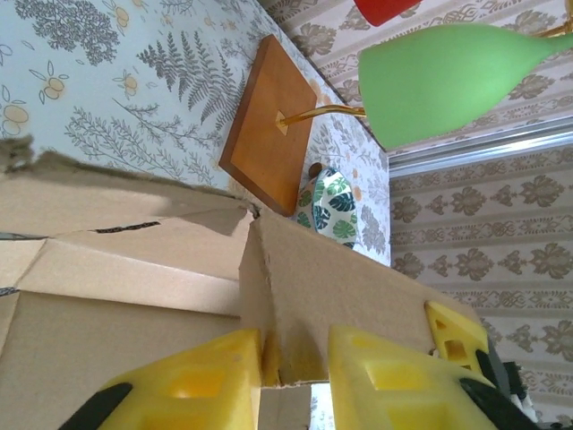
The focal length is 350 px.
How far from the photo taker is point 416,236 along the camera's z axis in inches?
31.50

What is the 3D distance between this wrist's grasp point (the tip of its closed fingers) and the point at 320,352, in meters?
0.013

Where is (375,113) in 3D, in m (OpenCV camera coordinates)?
(0.064, -0.076, 0.259)

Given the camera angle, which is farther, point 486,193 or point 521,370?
point 486,193

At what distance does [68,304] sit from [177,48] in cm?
25.2

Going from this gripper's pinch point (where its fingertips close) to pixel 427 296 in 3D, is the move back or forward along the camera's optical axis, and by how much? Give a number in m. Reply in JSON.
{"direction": "forward", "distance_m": 0.115}

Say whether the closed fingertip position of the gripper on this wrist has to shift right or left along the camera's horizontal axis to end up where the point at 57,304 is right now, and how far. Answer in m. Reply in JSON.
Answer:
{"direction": "left", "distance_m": 0.158}

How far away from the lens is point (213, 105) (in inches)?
14.73

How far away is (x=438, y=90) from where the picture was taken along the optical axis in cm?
23.5

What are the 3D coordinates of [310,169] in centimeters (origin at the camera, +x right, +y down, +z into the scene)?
(3.0, -6.7, 51.2)

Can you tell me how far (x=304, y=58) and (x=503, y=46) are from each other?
0.380m

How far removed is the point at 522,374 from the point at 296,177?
0.536 metres

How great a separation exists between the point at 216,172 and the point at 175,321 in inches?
5.98

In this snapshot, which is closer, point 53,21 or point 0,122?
point 0,122

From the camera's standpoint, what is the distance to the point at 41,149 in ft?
0.759

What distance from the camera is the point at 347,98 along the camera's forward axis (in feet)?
2.200

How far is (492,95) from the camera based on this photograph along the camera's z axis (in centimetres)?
23.7

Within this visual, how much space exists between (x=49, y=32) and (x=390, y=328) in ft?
0.971

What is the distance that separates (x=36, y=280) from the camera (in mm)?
217

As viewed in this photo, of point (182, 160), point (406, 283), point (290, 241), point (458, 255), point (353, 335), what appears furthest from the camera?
point (458, 255)

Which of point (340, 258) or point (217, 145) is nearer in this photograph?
point (340, 258)

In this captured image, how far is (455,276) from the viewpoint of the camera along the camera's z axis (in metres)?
0.724

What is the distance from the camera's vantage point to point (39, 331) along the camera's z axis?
8.74 inches

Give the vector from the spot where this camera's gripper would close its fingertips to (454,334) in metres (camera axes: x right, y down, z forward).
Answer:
(0.088, 0.030, 0.094)

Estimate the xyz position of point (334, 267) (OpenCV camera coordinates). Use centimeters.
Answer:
(1.8, 2.0, 13.8)

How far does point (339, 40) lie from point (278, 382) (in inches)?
22.04

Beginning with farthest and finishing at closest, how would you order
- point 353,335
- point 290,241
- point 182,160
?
point 182,160
point 290,241
point 353,335
